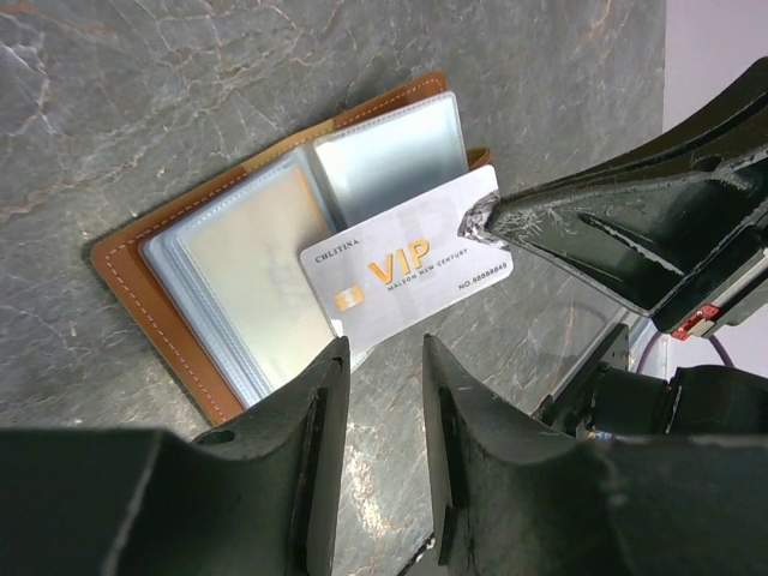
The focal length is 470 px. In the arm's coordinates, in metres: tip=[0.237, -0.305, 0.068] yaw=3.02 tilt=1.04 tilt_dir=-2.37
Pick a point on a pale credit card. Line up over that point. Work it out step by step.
Pale credit card: pixel (399, 267)
Where the gripper would land: (296, 330)
Offset right in the picture ≈ 0.041 m
Offset up in the picture ≈ 0.022 m
Picture right, in the arm's axes = (cos(yaw), sin(yaw)) = (cos(3.02), sin(3.02)) = (-0.993, 0.121)
Picture up, in the arm's axes = (-sin(yaw), cos(yaw)) = (-0.121, -0.993)
Move = offset right × picture right + offset up × picture up = 0.041 × (-0.993, 0.121) + 0.022 × (-0.121, -0.993) = (-0.043, -0.017) m
Target = tip + move = (0.237, -0.305) + (-0.043, -0.017) = (0.194, -0.322) m
Distance to move = √((-0.043)² + (-0.017)²) = 0.046 m
Lined up before moving (within 0.02 m)? 0.046 ≥ 0.02, so no
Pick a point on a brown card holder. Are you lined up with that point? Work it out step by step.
Brown card holder: pixel (115, 257)
Where the gripper would land: (296, 330)
Offset right in the picture ≈ -0.059 m
Offset up in the picture ≈ 0.030 m
Picture right, in the arm's axes = (cos(yaw), sin(yaw)) = (cos(3.02), sin(3.02)) = (-0.993, 0.121)
Picture up, in the arm's axes = (-sin(yaw), cos(yaw)) = (-0.121, -0.993)
Move = offset right × picture right + offset up × picture up = -0.059 × (-0.993, 0.121) + 0.030 × (-0.121, -0.993) = (0.055, -0.037) m
Target = tip + move = (0.237, -0.305) + (0.055, -0.037) = (0.292, -0.342) m
Distance to move = √(0.055² + (-0.037)²) = 0.066 m
Lined up (within 0.02 m)? 0.066 ≥ 0.02, so no
